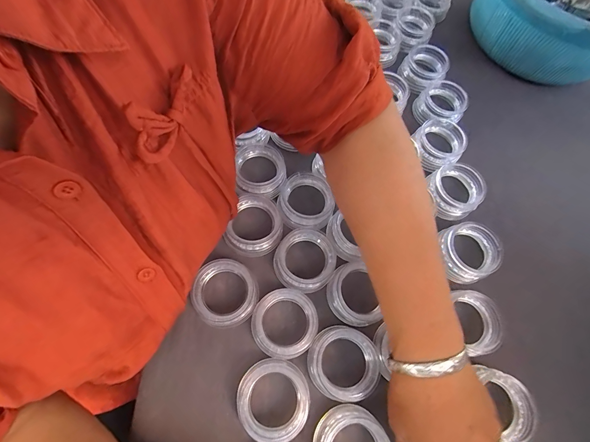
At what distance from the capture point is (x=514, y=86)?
1.558 feet

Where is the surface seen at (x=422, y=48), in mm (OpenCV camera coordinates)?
(191, -260, 449)

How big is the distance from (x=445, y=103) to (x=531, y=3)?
0.137m

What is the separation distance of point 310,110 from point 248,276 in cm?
17.4

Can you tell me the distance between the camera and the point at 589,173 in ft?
1.490

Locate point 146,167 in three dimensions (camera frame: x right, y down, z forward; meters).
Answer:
(-0.099, -0.036, 0.199)

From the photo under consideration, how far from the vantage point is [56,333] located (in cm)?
19.2

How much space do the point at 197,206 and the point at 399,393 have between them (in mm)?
212

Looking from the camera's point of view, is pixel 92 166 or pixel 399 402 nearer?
pixel 92 166

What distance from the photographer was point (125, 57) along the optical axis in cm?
16.2

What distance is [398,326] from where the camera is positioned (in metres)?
0.224

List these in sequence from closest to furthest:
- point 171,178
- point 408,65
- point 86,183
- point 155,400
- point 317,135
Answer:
point 86,183 → point 171,178 → point 317,135 → point 155,400 → point 408,65

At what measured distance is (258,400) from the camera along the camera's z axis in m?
0.289

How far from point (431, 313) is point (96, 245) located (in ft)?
0.780

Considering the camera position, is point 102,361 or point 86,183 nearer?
point 86,183

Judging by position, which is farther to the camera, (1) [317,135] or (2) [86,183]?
(1) [317,135]

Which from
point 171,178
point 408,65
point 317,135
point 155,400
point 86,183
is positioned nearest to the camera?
point 86,183

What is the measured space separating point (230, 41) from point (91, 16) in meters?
0.080

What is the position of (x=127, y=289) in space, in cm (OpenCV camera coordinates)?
(-12.5, 5.2, 22.3)

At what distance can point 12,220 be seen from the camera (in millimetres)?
158

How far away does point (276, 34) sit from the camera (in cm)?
19.2

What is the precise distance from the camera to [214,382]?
0.931ft

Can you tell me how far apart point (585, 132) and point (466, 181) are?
24.0 centimetres
